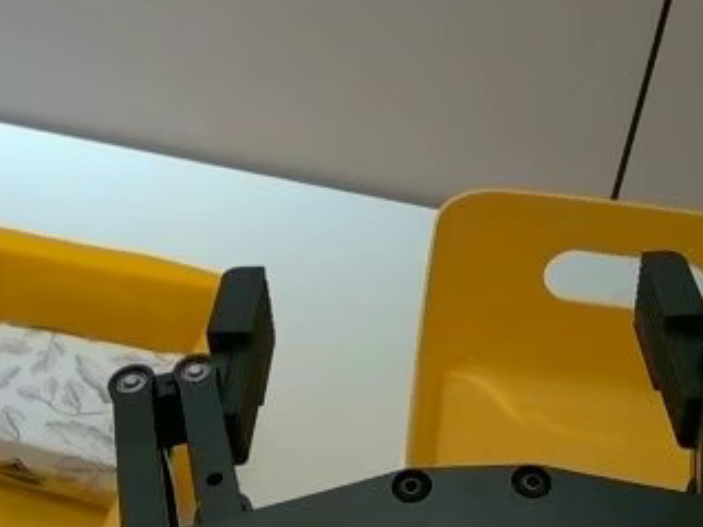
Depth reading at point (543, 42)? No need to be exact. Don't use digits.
Twenty inches
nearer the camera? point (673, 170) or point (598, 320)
Point (598, 320)
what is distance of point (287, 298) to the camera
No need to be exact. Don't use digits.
Twenty inches
